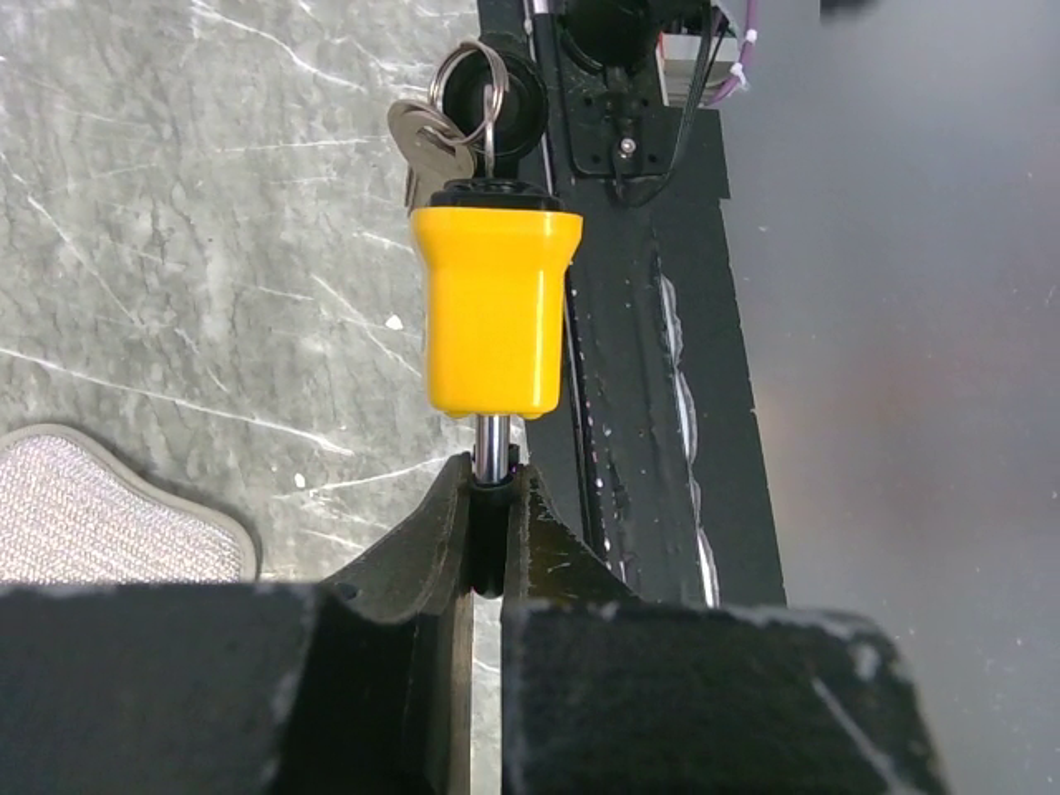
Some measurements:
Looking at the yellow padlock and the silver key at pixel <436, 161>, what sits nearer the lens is the yellow padlock.
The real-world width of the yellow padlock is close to 2.2 centimeters.
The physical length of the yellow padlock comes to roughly 4.1 centimeters.
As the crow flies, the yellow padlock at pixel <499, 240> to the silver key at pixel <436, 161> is 4.4 centimeters.
